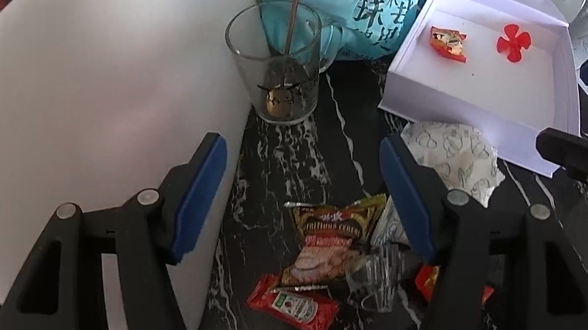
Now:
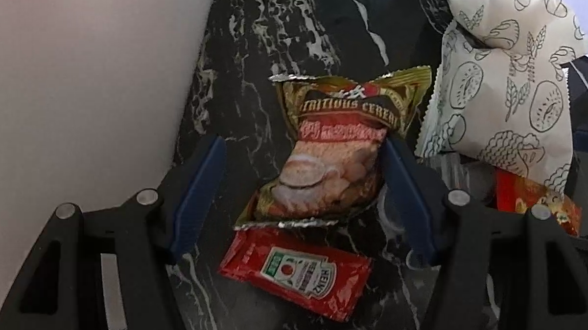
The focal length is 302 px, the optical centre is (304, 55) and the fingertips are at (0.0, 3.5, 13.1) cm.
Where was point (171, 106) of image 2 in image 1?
[219, 204]
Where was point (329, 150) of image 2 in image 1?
[320, 251]
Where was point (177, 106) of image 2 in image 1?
[222, 203]
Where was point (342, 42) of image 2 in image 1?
[333, 168]
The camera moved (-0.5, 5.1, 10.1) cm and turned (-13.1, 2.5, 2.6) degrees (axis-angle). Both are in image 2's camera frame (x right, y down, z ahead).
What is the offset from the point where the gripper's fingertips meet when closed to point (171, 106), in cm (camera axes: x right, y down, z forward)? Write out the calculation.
Same point in image 1: (219, 204)
Lens distortion: large, but it mostly cancels out here
Without the rotation = (219, 204) rotated by (13.1, -2.5, -2.6) degrees = (217, 130)
Disparity in x = 217 − 171 = 46 px
Pixels from centre = 217 − 304 = -87 px
Depth = (focal length × move right − pixels from centre × move ahead) / disparity = (302 × (-0.5) − (-87) × 10.1) / 46 = (-151 − (-878.7)) / 46 = 727.7 / 46 = 15.8 cm
Right of the camera ≈ -7.6 cm
Down from the camera ≈ 2.9 cm
Offset = (right, down, depth) − fingertips = (-7.6, 2.9, 15.8) − (0.0, 3.5, 13.1) = (-7.6, -0.6, 2.7) cm
Would closing now pinch that exact spot? no
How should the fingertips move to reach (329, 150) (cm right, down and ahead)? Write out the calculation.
Same point in image 1: (320, 251)
Lens distortion: too large to triangulate
Estimated depth ≈ 10.9 cm
Right of the camera ≈ 0.9 cm
Down from the camera ≈ 3.6 cm
Offset = (right, down, depth) − fingertips = (0.9, 3.6, 10.9) − (0.0, 3.5, 13.1) = (0.9, 0.1, -2.2) cm
Would closing now pinch that exact spot? yes
